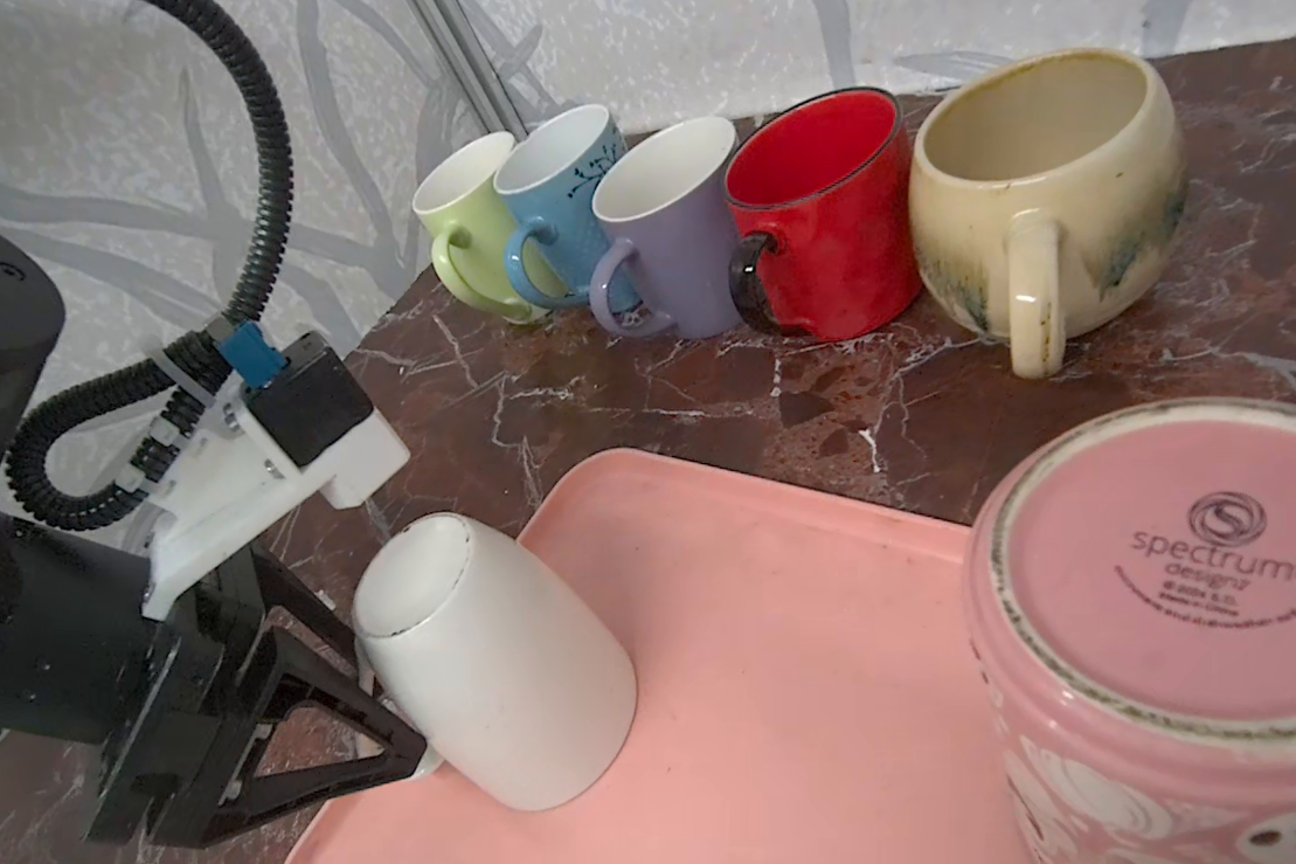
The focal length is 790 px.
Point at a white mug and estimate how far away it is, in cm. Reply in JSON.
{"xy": [491, 650], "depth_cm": 28.4}
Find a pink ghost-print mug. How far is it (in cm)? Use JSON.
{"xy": [1247, 616], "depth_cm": 14.3}
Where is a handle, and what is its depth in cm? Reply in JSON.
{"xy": [1037, 241], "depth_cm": 28.3}
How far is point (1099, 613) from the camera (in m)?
0.15
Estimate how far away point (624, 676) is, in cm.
32.8
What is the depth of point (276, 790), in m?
0.27
